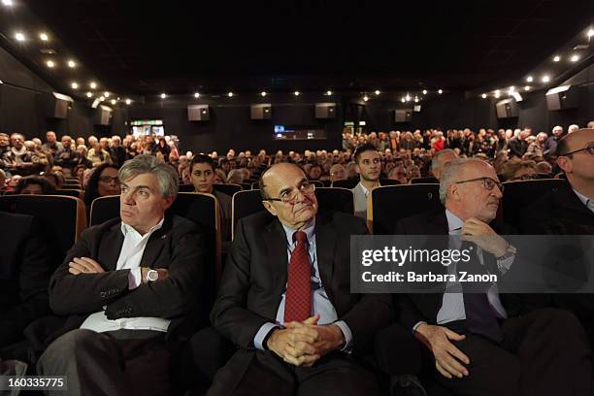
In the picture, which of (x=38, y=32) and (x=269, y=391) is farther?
(x=38, y=32)

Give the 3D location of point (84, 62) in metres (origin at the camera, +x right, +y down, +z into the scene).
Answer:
(-6.32, -4.04, 11.87)

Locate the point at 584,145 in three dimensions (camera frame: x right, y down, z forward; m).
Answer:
(1.51, -0.28, 2.09)

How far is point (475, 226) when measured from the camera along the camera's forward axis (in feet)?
5.39

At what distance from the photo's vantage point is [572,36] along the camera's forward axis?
1021 centimetres

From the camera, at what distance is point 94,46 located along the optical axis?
34.5ft

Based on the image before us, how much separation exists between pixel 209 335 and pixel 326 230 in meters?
0.68

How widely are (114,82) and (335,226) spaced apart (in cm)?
1479

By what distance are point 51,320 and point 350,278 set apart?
1.40 m

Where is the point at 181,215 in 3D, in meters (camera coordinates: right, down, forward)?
(-0.64, 0.10, 2.21)

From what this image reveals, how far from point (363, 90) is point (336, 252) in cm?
1604

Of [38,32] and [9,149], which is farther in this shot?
[38,32]

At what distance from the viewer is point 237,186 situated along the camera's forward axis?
4.28 metres

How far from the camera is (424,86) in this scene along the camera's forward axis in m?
16.1

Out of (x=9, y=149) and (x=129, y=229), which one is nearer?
(x=129, y=229)

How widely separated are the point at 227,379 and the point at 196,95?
17.3 metres

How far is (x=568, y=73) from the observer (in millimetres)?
12562

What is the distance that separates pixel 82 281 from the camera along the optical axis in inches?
66.7

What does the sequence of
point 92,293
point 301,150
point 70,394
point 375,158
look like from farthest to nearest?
point 301,150
point 375,158
point 92,293
point 70,394

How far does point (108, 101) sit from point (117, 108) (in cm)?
121

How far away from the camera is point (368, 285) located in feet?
5.85

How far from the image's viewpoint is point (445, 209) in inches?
78.2

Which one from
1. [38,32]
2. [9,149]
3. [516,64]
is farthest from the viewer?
[516,64]
